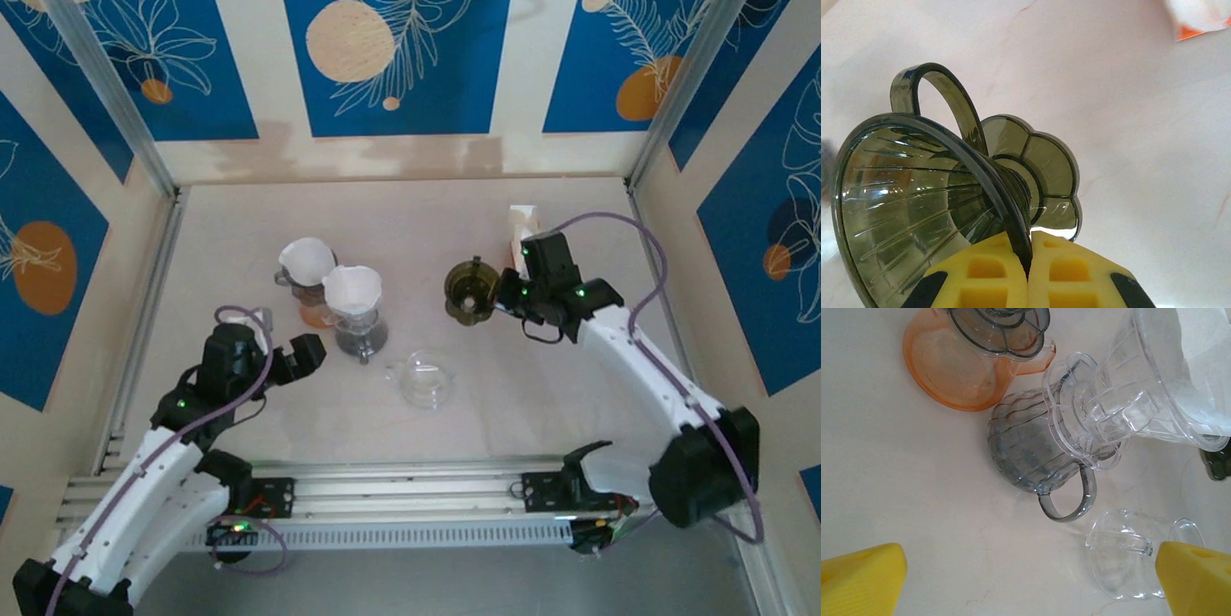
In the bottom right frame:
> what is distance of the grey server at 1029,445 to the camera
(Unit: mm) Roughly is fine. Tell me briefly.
206 mm from the camera.
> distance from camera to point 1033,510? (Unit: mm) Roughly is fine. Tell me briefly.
Depth: 266 mm.
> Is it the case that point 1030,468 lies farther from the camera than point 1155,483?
No
